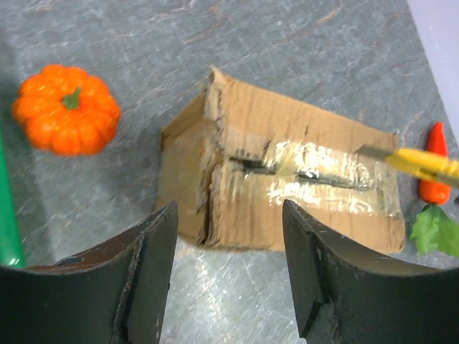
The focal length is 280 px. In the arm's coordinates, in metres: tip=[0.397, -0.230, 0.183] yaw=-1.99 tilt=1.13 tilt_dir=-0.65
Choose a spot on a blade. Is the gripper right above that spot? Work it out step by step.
Blade: at (380, 155)
Going straight down, the gripper lands at: (206, 213)
Offset right in the picture ≈ 0.087 m
Offset up in the picture ≈ 0.032 m
Picture right, in the arm's axes = (cos(yaw), sin(yaw)) = (cos(-1.99), sin(-1.99)) = (-0.407, -0.913)
Picture up, in the arm's axes = (-sin(yaw), cos(yaw)) = (0.913, -0.407)
Move = offset right × picture right + offset up × picture up = 0.087 × (-0.407, -0.913) + 0.032 × (0.913, -0.407) = (-0.006, -0.092) m
New position = tip + move = (0.397, -0.230) + (-0.006, -0.092) = (0.391, -0.322) m
Distance to move = √((-0.006)² + (-0.092)²) = 0.092 m
Lined up (within 0.02 m)? 0.092 ≥ 0.02, so no
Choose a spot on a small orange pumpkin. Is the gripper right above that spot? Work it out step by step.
Small orange pumpkin: at (67, 114)
Going straight down, the gripper lands at: (206, 213)
Offset right in the picture ≈ -0.092 m
Offset up in the picture ≈ 0.083 m
Picture right, in the arm's axes = (cos(yaw), sin(yaw)) = (cos(-1.99), sin(-1.99)) = (-0.407, -0.913)
Picture up, in the arm's axes = (-sin(yaw), cos(yaw)) = (0.913, -0.407)
Move = offset right × picture right + offset up × picture up = -0.092 × (-0.407, -0.913) + 0.083 × (0.913, -0.407) = (0.113, 0.050) m
New position = tip + move = (0.397, -0.230) + (0.113, 0.050) = (0.510, -0.180) m
Distance to move = √(0.113² + 0.050²) = 0.124 m
Lined up (within 0.02 m)? 0.124 ≥ 0.02, so no
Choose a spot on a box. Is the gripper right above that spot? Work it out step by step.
Box: at (247, 148)
Going straight down, the gripper lands at: (206, 213)
Offset right in the picture ≈ 0.032 m
Offset up in the picture ≈ 0.047 m
Picture right, in the arm's axes = (cos(yaw), sin(yaw)) = (cos(-1.99), sin(-1.99)) = (-0.407, -0.913)
Picture up, in the arm's axes = (-sin(yaw), cos(yaw)) = (0.913, -0.407)
Move = offset right × picture right + offset up × picture up = 0.032 × (-0.407, -0.913) + 0.047 × (0.913, -0.407) = (0.030, -0.048) m
New position = tip + move = (0.397, -0.230) + (0.030, -0.048) = (0.427, -0.278) m
Distance to move = √(0.030² + (-0.048)²) = 0.057 m
Lined up (within 0.02 m)? 0.057 ≥ 0.02, so no
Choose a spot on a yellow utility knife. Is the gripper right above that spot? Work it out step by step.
Yellow utility knife: at (429, 166)
Going straight down, the gripper lands at: (206, 213)
Offset right in the picture ≈ 0.092 m
Offset up in the picture ≈ 0.021 m
Picture right, in the arm's axes = (cos(yaw), sin(yaw)) = (cos(-1.99), sin(-1.99)) = (-0.407, -0.913)
Picture up, in the arm's axes = (-sin(yaw), cos(yaw)) = (0.913, -0.407)
Move = offset right × picture right + offset up × picture up = 0.092 × (-0.407, -0.913) + 0.021 × (0.913, -0.407) = (-0.018, -0.093) m
New position = tip + move = (0.397, -0.230) + (-0.018, -0.093) = (0.379, -0.323) m
Distance to move = √((-0.018)² + (-0.093)²) = 0.095 m
Lined up (within 0.02 m)? 0.095 ≥ 0.02, so no
